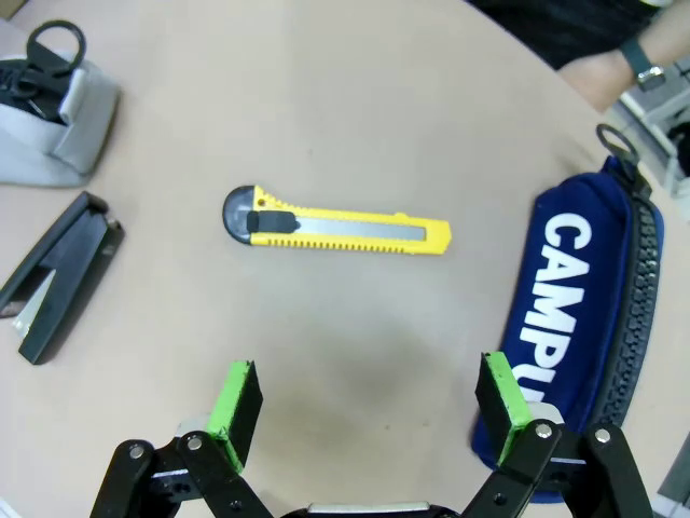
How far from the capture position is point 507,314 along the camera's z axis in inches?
10.19

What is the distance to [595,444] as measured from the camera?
0.079 m

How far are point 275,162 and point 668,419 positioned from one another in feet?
1.411

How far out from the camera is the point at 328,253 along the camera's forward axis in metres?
0.249

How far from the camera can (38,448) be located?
0.689ft

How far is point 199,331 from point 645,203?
291 mm

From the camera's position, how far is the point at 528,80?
0.926 ft

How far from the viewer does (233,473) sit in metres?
0.082

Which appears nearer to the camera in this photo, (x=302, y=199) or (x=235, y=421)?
(x=235, y=421)

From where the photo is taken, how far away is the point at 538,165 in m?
0.274

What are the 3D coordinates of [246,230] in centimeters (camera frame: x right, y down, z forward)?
(-6.0, -2.4, 23.4)

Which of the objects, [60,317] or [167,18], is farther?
[167,18]

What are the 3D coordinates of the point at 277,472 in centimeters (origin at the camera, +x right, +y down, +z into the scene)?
(-4.4, 13.3, 23.1)

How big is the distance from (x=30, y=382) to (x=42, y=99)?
0.198 m

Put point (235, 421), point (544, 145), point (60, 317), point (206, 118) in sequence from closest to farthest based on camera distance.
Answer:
point (235, 421) < point (60, 317) < point (206, 118) < point (544, 145)

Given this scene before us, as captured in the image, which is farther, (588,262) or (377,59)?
(377,59)

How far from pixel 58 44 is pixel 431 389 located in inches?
16.51

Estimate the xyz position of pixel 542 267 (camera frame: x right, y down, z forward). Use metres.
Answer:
(0.135, -0.001, 0.245)

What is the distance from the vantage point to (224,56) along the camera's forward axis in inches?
10.01

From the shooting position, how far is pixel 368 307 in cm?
24.8

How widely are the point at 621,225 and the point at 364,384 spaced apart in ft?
0.628

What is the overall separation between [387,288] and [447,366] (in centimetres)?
6.7

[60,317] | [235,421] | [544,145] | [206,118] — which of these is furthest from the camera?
[544,145]
